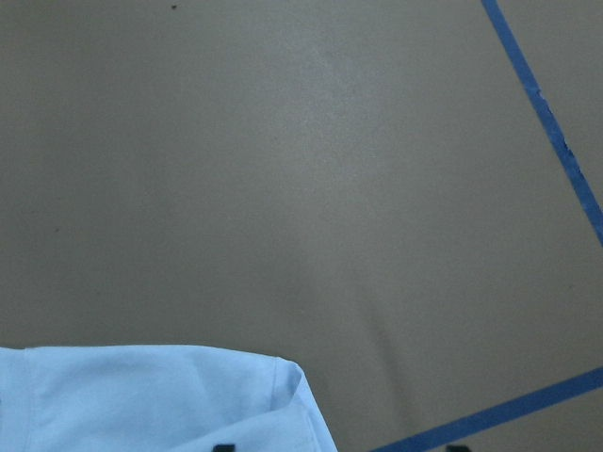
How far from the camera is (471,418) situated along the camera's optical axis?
0.245 metres

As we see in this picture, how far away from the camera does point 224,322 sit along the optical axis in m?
0.261

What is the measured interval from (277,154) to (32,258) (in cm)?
16.8

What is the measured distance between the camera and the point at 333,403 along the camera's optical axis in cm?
24.9

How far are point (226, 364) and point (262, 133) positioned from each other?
0.486 ft

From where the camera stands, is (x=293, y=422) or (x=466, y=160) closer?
(x=293, y=422)

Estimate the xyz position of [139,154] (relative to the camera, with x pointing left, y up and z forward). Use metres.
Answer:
(0.108, 0.046, 0.288)

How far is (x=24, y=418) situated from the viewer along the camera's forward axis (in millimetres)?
250

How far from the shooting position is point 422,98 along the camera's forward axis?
293mm

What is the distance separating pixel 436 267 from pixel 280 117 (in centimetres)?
14.1

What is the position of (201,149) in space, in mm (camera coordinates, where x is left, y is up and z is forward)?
(67, 50, 288)

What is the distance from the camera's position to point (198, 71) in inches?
11.90

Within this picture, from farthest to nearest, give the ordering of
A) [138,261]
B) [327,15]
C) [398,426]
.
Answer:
[327,15] > [138,261] > [398,426]

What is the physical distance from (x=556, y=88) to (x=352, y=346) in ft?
0.720

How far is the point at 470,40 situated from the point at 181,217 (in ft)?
0.760

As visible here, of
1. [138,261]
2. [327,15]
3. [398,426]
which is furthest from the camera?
[327,15]

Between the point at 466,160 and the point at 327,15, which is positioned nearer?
the point at 466,160

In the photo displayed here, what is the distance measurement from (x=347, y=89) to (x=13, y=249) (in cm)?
23.9

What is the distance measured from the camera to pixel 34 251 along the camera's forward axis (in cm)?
27.4

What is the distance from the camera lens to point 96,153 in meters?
0.289

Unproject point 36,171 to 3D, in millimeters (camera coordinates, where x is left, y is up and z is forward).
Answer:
(176, 35, 287)

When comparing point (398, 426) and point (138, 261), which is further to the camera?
point (138, 261)

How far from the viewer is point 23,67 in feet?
1.005
